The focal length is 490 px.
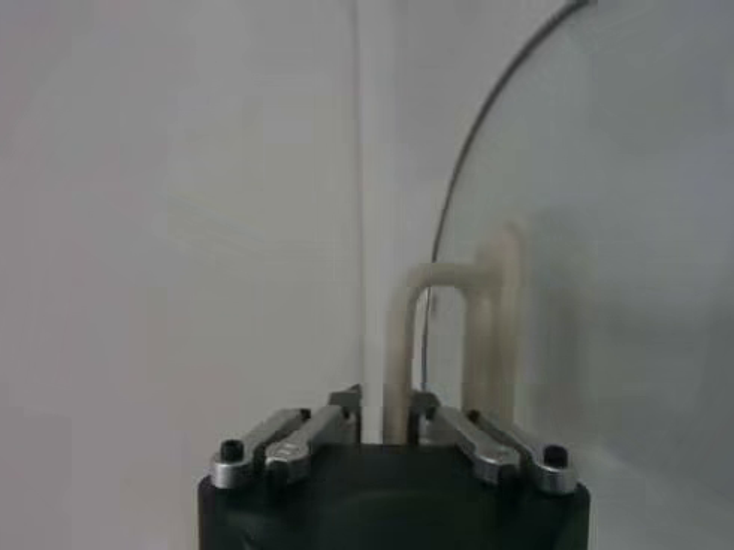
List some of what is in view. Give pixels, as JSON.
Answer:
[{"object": "handle", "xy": [407, 337]}]

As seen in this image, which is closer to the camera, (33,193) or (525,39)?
(525,39)

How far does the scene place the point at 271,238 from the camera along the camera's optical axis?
1.824 ft

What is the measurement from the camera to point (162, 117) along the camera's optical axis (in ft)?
1.73

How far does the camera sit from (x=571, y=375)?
0.22 metres

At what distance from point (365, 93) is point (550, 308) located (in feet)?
1.17

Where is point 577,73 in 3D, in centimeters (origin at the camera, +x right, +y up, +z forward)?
(8.7, 8.3, 20.4)

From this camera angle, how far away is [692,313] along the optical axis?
0.16 meters

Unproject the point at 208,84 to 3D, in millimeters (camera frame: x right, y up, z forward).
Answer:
(-173, 208, 534)

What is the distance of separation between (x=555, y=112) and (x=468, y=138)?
0.08 metres

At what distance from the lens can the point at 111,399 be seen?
1.734 feet

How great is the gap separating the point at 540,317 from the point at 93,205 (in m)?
0.47

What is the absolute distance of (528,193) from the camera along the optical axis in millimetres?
244

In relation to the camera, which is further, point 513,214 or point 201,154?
point 201,154

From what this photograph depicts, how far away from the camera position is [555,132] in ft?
0.72

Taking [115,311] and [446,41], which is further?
[115,311]

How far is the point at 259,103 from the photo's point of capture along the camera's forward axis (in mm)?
546

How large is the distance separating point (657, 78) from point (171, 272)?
487mm
